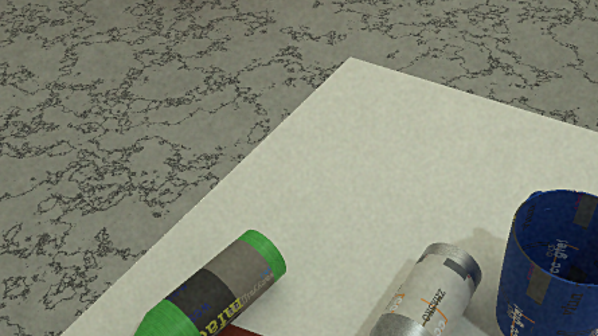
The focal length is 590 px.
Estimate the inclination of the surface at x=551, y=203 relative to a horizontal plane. 89 degrees
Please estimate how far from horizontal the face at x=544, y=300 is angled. 89 degrees
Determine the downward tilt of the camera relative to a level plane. 42 degrees
